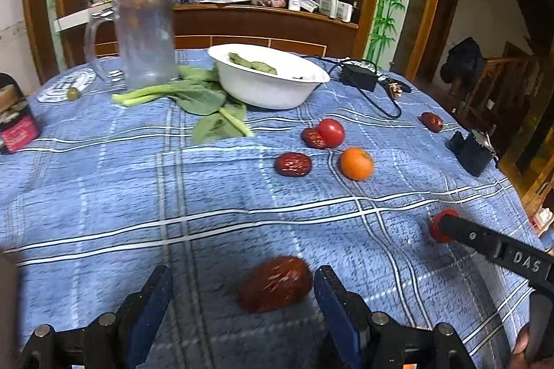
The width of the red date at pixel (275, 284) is 2.9 cm.
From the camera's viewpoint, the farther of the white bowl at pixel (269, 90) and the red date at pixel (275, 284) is the white bowl.
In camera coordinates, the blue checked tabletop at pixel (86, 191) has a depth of 18.0 cm.
